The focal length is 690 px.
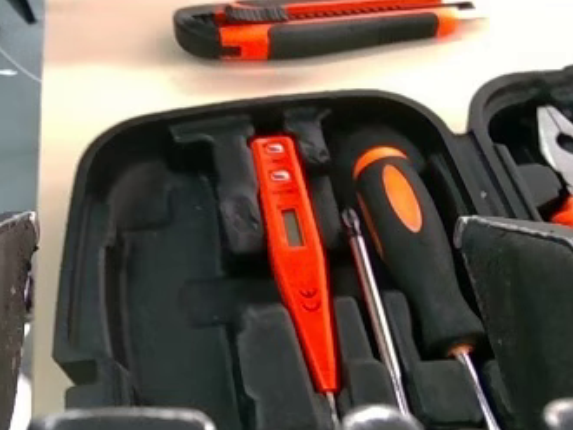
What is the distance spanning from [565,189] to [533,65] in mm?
105

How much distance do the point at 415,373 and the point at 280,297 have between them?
0.161ft

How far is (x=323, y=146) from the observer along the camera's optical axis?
0.865ft

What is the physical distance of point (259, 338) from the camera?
0.688 feet

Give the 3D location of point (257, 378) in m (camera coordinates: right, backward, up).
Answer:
(-0.008, -0.202, -0.047)

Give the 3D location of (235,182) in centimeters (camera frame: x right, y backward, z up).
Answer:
(-1.8, -24.9, 1.2)

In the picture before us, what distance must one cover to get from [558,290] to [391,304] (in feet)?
0.48

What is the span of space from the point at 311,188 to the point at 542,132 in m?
0.09

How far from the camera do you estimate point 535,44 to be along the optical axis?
34.8cm

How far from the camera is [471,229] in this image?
0.340 ft

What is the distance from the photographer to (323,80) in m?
0.33

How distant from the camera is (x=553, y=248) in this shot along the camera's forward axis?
0.08 m

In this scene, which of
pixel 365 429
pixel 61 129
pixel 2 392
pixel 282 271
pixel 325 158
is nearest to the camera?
pixel 365 429

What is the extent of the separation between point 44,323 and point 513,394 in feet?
0.60

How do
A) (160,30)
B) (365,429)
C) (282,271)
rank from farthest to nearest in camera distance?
(160,30) > (282,271) > (365,429)

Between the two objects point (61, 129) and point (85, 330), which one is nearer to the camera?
point (85, 330)

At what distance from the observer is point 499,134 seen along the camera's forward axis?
28.1cm

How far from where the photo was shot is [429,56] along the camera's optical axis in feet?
1.12

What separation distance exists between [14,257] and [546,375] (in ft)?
0.23

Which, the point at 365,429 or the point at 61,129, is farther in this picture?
the point at 61,129

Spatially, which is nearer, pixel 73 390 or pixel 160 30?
pixel 73 390

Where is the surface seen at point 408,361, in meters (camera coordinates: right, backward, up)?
(0.036, -0.213, -0.044)

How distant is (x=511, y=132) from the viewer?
0.28 meters
